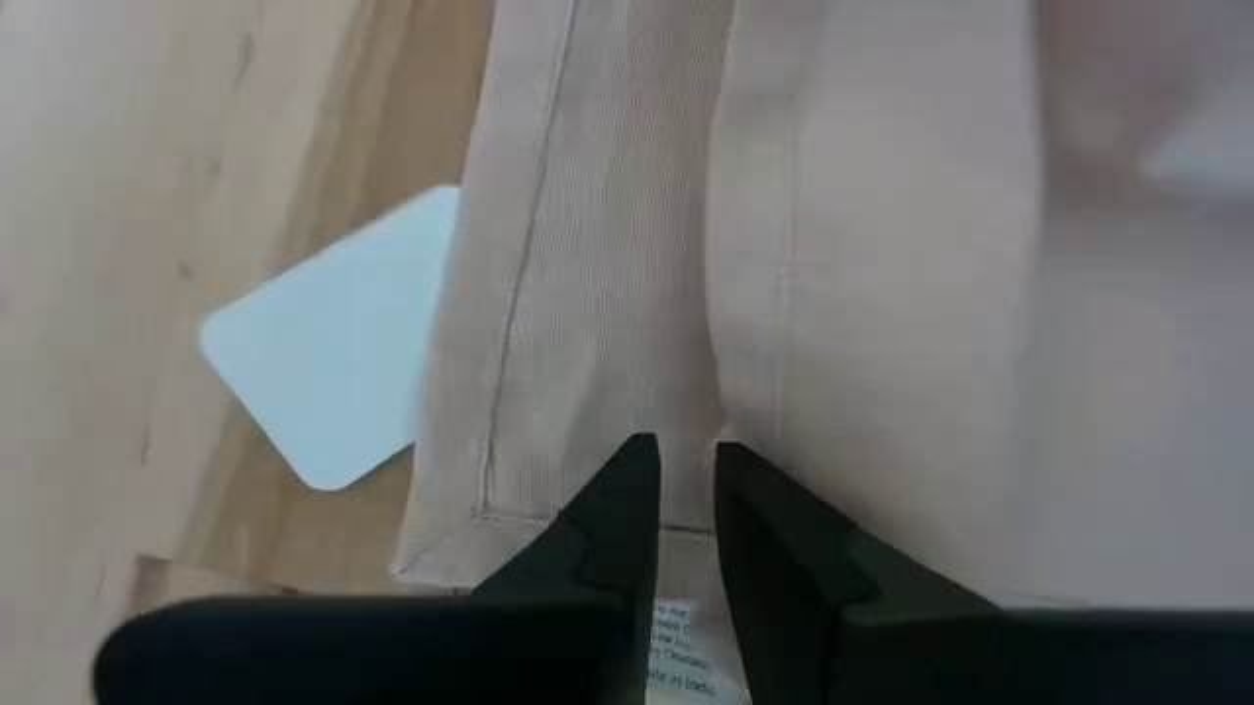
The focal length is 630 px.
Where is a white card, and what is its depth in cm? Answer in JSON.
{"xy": [316, 345], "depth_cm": 10.7}
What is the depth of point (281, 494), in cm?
10.7
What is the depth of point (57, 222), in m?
0.100
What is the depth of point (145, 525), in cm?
10.3
